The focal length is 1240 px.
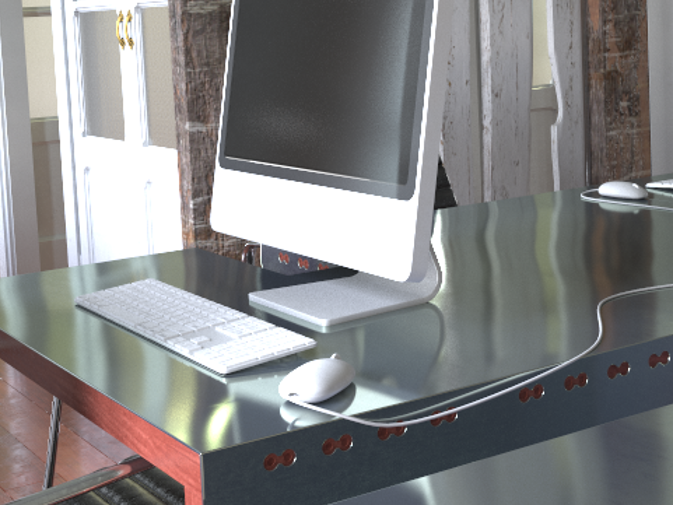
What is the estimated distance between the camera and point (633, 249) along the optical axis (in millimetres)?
1851

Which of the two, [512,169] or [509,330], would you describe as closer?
[509,330]

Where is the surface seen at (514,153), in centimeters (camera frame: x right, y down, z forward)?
(48, -27, 335)

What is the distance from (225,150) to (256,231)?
0.49 feet

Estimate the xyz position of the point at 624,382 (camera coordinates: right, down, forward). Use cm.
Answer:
(31, 14, 136)

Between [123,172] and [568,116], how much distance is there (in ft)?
4.49

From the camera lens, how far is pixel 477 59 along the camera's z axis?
5.19 metres

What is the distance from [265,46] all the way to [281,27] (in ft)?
0.15

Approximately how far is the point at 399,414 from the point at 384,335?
25cm

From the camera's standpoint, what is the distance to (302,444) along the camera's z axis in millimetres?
1146

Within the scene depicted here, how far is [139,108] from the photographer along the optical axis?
367 cm

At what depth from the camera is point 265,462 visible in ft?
3.70

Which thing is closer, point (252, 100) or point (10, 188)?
point (252, 100)

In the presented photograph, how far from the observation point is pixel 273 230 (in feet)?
5.29

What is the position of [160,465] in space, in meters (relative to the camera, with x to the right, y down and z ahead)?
(-0.16, 0.20, 1.17)

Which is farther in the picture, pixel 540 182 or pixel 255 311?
pixel 540 182

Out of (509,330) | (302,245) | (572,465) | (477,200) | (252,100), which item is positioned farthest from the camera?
(477,200)

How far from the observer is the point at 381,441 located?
3.92 ft

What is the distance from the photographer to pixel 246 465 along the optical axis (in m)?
1.12

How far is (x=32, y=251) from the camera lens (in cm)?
498

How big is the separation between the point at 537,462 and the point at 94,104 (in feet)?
10.5

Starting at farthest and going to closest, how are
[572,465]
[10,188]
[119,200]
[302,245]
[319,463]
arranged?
[10,188]
[119,200]
[302,245]
[319,463]
[572,465]

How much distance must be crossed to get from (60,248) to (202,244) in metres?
2.45
